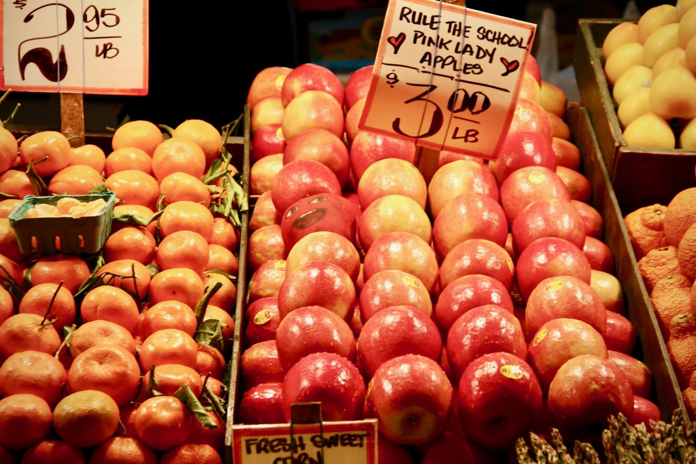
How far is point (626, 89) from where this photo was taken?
2721mm

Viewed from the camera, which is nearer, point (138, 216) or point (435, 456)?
point (435, 456)

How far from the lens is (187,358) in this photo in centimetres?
180

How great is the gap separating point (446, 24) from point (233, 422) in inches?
52.3

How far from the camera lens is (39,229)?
6.42 feet

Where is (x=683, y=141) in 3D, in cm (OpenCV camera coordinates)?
(122, -33, 248)

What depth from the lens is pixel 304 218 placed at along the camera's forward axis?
215 cm

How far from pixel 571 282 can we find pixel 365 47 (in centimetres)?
399

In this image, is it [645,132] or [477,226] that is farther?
[645,132]

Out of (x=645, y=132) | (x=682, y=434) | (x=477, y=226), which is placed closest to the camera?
(x=682, y=434)

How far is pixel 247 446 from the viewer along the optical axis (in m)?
1.41

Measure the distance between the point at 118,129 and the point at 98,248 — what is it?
0.77 metres

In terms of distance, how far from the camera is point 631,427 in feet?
4.88

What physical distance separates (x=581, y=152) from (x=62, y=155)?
1.99 m

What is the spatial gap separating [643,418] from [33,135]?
7.09 ft

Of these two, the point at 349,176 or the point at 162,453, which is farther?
the point at 349,176

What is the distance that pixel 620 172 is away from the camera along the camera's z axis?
94.9 inches

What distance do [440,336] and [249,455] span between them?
594 millimetres

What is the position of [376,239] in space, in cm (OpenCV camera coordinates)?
(9, 2, 213)

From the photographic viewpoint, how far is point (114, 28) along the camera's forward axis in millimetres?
2471

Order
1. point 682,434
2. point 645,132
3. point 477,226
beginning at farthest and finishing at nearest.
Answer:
point 645,132
point 477,226
point 682,434

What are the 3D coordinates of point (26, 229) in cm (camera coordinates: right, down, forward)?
(-92, -1, 195)

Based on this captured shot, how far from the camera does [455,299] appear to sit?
73.3 inches
